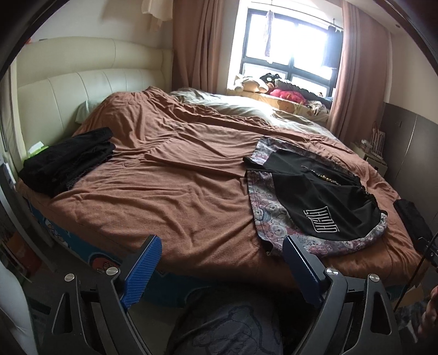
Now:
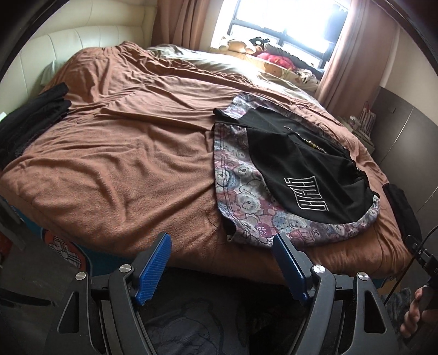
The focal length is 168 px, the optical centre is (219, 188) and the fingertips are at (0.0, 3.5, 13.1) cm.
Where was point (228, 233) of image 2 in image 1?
[267, 250]
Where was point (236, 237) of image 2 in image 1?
[273, 251]
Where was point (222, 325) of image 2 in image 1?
[261, 325]
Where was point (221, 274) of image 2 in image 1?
[262, 279]
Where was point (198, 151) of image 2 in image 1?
[237, 194]
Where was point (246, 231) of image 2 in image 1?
[279, 247]
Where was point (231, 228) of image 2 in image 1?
[269, 246]
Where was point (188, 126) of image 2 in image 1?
[225, 173]
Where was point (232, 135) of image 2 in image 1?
[261, 180]
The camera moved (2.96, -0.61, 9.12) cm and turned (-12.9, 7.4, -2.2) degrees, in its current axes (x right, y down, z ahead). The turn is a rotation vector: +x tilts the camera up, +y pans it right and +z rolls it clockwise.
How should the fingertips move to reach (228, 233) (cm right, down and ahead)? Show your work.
In image 1: (267, 250)
Lens distortion: too large to triangulate
Depth by eye ≈ 17.9 cm
Right of the camera = (x - centre x) * depth / focal length = (228 - 219) * 17.9 / 168 = 1.0 cm
Down from the camera = (y - centre y) * depth / focal length = (233 - 188) * 17.9 / 168 = 4.8 cm
From the fingertips = (right, down, depth) - fingertips = (1.0, 4.8, 17.9) - (0.0, 3.5, 13.1) = (1.0, 1.3, 4.8) cm
Between the fingers? no
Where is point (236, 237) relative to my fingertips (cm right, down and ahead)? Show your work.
In image 1: (273, 251)
Lens distortion: too large to triangulate
Depth by eye ≈ 16.4 cm
Right of the camera = (x - centre x) * depth / focal length = (236 - 219) * 16.4 / 168 = 1.7 cm
Down from the camera = (y - centre y) * depth / focal length = (237 - 188) * 16.4 / 168 = 4.8 cm
From the fingertips = (right, down, depth) - fingertips = (1.7, 4.8, 16.4) - (0.0, 3.5, 13.1) = (1.7, 1.3, 3.3) cm
Between the fingers? no
